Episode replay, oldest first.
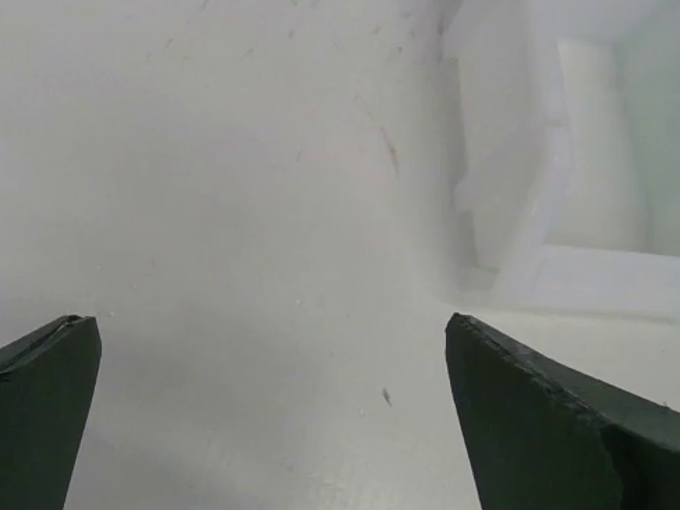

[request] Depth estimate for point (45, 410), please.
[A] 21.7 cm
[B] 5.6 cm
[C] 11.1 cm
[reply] C
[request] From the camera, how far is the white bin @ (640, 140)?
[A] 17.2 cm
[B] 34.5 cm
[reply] B
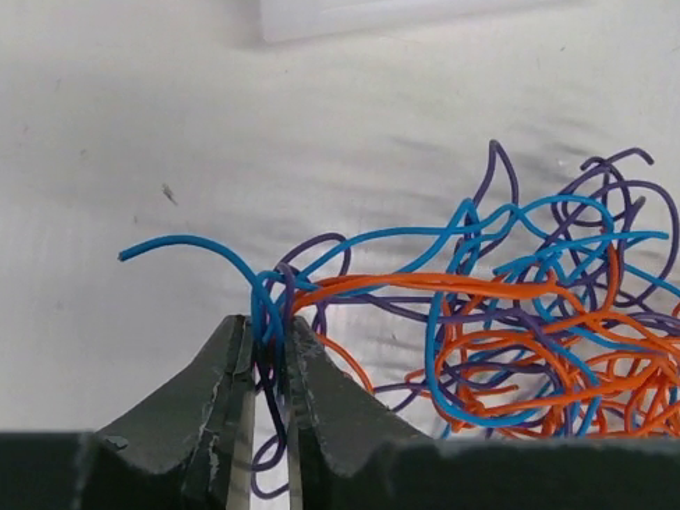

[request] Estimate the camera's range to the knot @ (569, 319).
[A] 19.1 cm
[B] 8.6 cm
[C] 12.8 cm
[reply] A
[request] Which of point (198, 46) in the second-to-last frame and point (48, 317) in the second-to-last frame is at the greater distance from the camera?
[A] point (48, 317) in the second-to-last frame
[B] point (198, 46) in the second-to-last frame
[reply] B
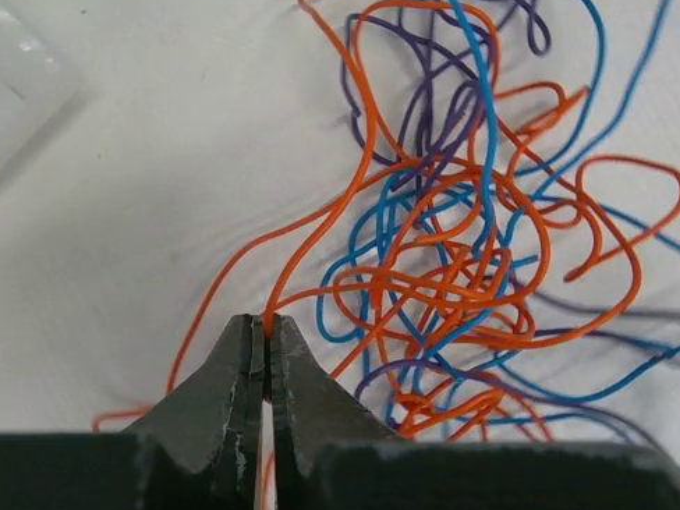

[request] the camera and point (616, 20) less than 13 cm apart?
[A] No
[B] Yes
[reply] A
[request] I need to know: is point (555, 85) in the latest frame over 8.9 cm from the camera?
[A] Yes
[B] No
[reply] A
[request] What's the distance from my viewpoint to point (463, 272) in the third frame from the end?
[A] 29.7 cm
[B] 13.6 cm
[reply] A
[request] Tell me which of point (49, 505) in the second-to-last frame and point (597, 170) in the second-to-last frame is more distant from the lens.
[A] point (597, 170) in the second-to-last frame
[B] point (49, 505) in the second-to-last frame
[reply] A
